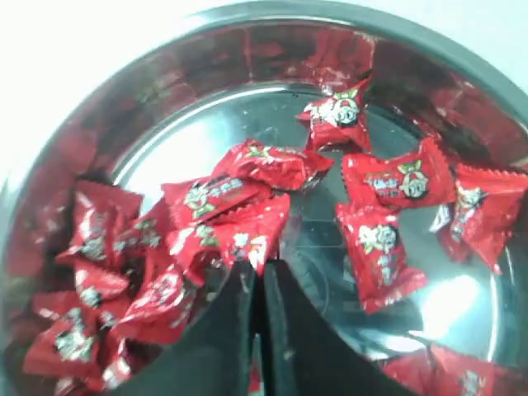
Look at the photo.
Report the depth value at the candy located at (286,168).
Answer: Around 16.4 centimetres
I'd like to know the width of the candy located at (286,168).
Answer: Around 1.7 centimetres
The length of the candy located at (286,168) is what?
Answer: Around 4.4 centimetres
